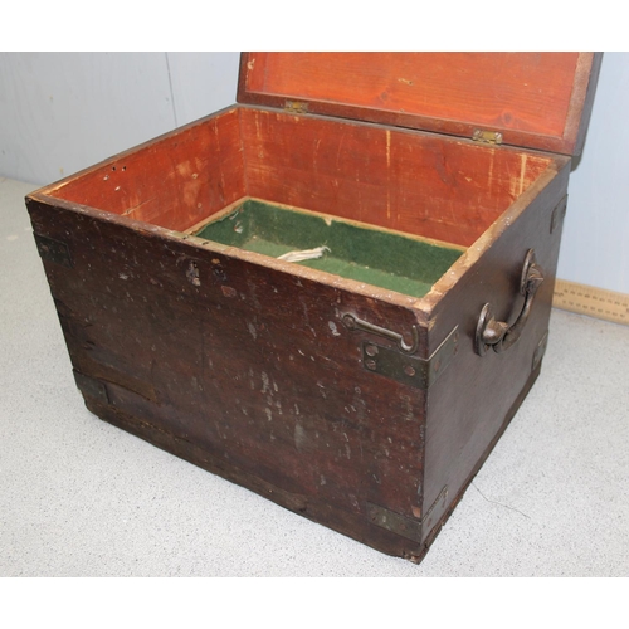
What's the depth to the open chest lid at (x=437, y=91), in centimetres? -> 122.0
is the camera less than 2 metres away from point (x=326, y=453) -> yes
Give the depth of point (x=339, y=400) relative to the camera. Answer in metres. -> 0.998
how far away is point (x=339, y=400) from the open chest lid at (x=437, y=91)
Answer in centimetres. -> 39.6
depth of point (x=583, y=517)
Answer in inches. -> 43.3
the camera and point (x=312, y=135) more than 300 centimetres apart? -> no
